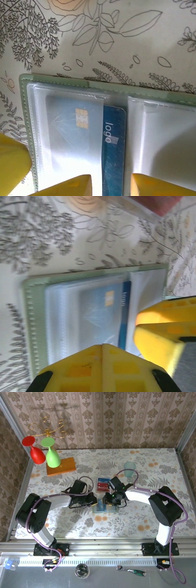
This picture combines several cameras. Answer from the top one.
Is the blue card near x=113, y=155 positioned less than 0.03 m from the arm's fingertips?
yes
